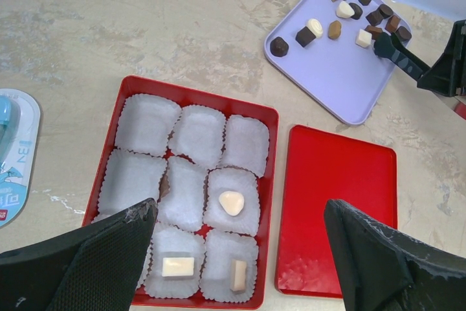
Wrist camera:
required lateral move for the heart-like cream chocolate - Left.
the lavender tray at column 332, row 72 depth estimate - 50cm.
fingertips to the heart-like cream chocolate along approach axis - 12cm.
the flat red lid forward separation from the fingertips along the approach axis - 21cm.
end effector approach offset of the red box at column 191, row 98 - 23cm.
remaining stroke from the fingertips to the blue packet - 13cm.
